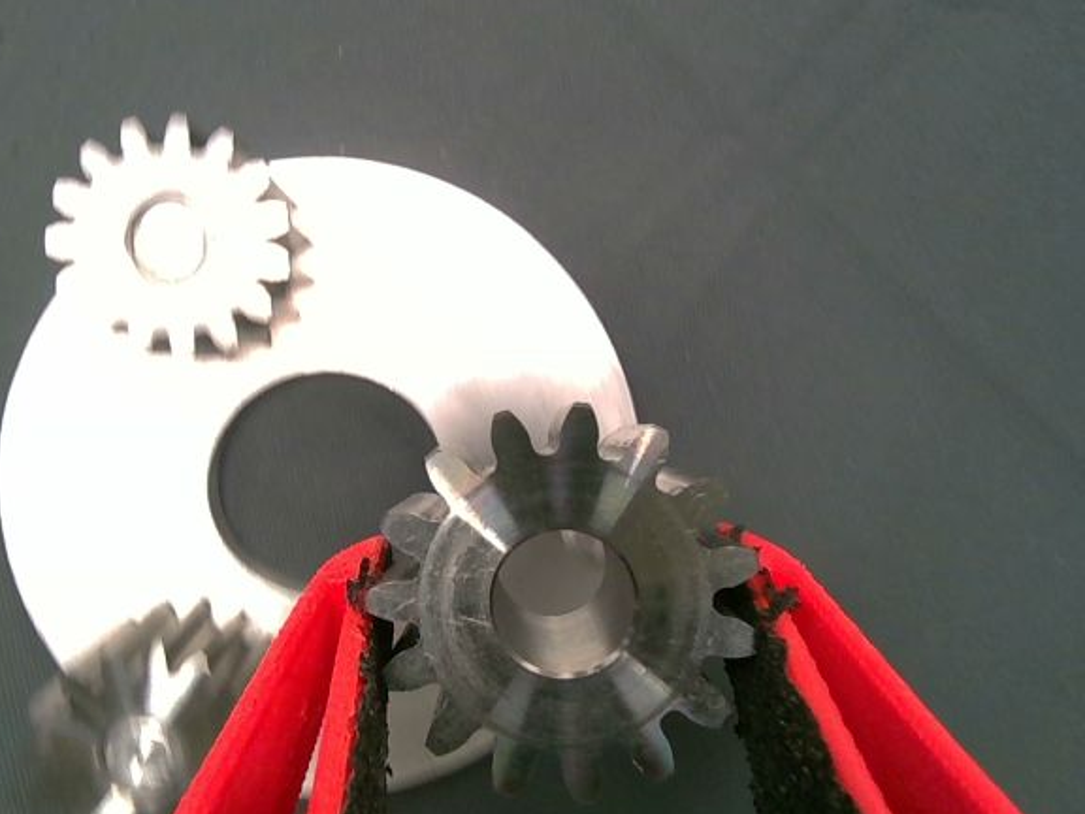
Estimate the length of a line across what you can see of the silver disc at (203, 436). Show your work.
Real span ≈ 13.2 cm
Edges: (8, 550), (538, 243)
Apparent span = √((538 − 8)² + (550 − 243)²) = 612 px
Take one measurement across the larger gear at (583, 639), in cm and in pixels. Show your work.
Real span ≈ 3.9 cm
Edges: (488, 472), (662, 775)
Apparent span = √((662 − 488)² + (775 − 472)²) = 349 px
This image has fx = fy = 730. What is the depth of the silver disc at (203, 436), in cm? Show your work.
Distance = focal length × real span ÷ apparent span = 730 × 13.2 ÷ 612 = 15.7 cm
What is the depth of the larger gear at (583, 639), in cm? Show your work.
Distance = focal length × real span ÷ apparent span = 730 × 3.9 ÷ 349 = 8.2 cm
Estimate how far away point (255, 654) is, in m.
0.149
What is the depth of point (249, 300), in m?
0.128
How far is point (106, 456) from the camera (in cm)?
15.4
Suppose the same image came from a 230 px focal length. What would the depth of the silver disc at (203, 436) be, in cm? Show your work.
Distance = focal length × real span ÷ apparent span = 230 × 13.2 ÷ 612 = 5.0 cm
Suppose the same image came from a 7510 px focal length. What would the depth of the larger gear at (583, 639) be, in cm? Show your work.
Distance = focal length × real span ÷ apparent span = 7510 × 3.9 ÷ 349 = 83.9 cm
